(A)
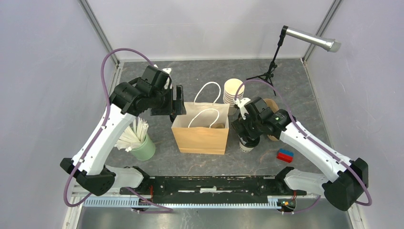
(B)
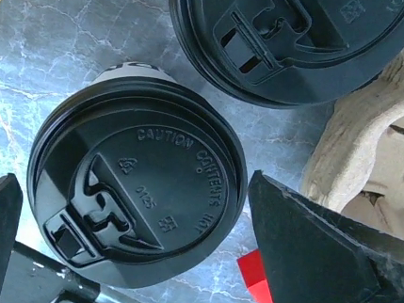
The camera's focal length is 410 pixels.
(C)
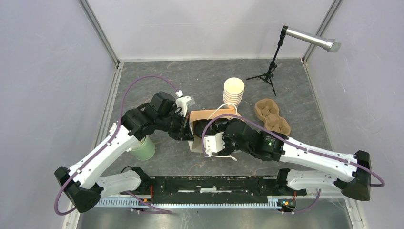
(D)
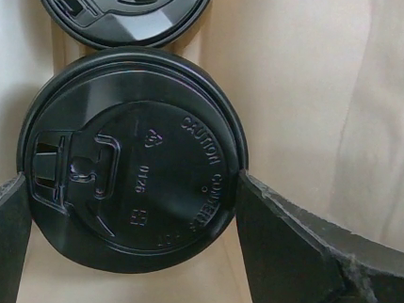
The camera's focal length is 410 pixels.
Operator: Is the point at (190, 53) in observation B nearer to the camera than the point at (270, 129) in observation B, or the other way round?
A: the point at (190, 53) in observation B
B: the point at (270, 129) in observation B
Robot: A
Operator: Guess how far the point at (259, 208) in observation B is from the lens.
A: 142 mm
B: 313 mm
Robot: A
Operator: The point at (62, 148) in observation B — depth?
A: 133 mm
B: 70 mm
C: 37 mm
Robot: A
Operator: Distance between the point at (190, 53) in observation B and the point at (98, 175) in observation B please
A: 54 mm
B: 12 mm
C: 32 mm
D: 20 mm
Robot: A
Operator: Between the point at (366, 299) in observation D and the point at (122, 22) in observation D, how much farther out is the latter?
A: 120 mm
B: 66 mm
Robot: B
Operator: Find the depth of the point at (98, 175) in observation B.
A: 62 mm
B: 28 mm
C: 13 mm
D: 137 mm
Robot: D
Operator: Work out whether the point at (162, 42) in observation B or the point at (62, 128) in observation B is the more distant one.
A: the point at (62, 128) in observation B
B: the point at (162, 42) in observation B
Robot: B
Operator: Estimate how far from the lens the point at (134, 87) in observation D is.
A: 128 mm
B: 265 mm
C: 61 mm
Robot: A
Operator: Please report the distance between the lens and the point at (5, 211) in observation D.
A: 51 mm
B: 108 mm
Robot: B
